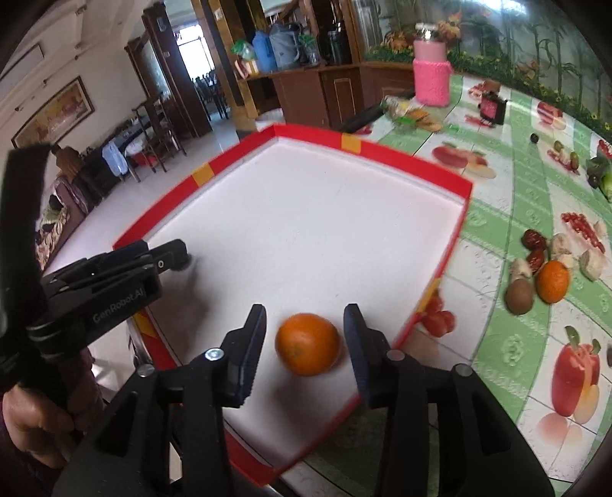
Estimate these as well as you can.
the orange seen at (306, 338) how wide
No need to be exact. Spell it out.
Answer: three centimetres
What's the distance to the orange seen at (306, 338) from the camera position? No need to be exact. Spell it out.
Answer: eleven centimetres
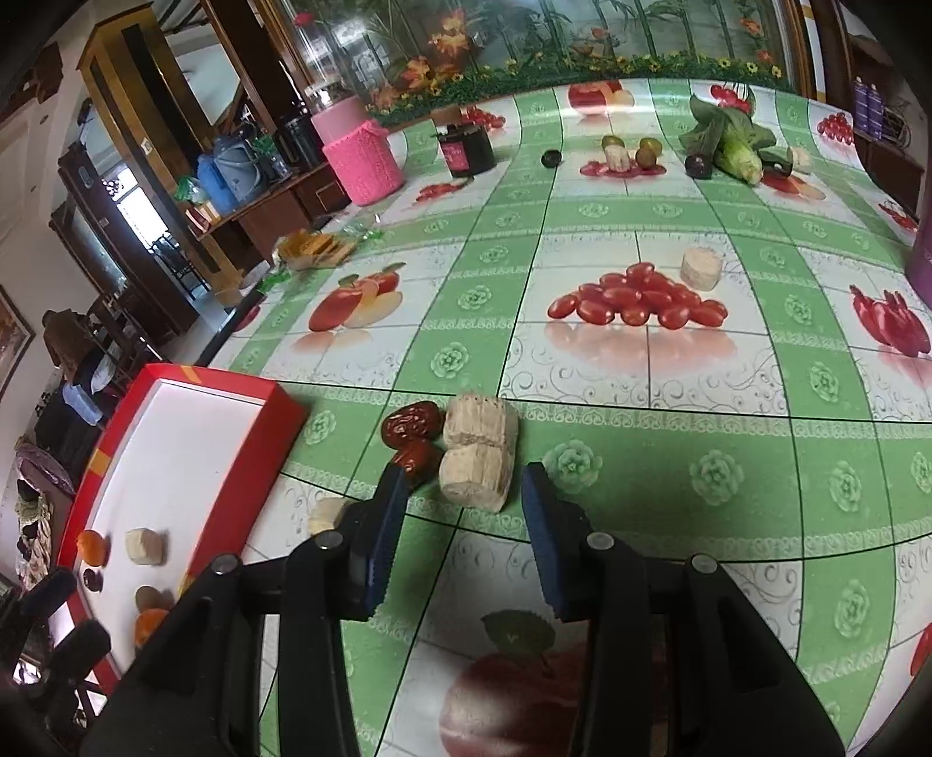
What's the distance to the pink knitted bottle seen at (360, 159) from the camera position? No need to be exact. Spell it out.
Answer: thirty-six centimetres
